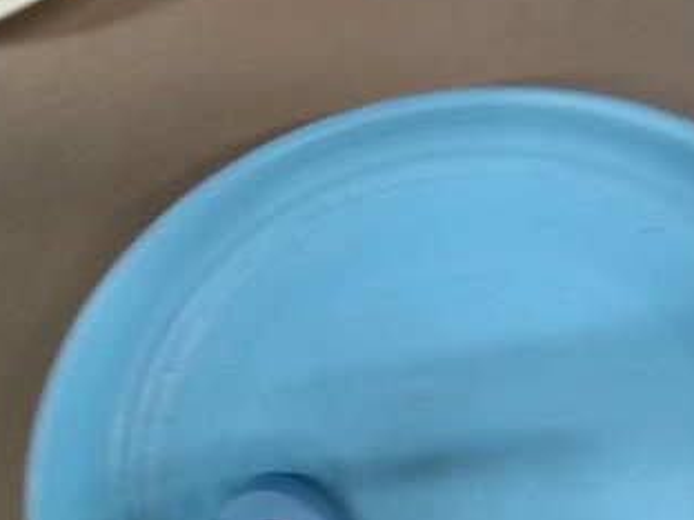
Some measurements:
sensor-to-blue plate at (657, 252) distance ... 0.18 m
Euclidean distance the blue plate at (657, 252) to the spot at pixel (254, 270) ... 0.09 m
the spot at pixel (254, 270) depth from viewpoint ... 0.19 m
